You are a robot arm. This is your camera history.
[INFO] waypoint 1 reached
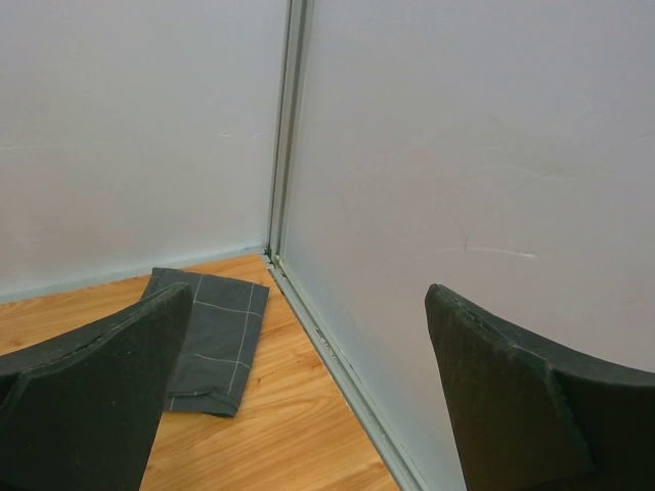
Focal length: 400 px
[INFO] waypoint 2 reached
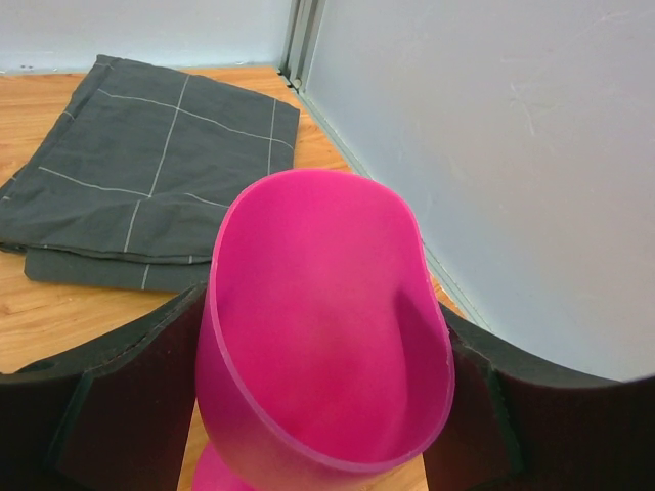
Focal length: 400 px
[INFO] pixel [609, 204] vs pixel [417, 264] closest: pixel [417, 264]
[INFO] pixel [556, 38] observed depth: 27.5 cm
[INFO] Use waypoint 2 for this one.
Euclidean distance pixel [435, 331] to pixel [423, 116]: 33.1 cm
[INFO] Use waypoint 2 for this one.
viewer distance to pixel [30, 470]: 6.1 cm
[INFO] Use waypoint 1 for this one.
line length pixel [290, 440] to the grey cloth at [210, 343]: 17.6 cm
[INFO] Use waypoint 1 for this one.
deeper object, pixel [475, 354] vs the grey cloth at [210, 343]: the grey cloth at [210, 343]
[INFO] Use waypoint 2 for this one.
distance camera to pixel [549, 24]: 27.7 cm
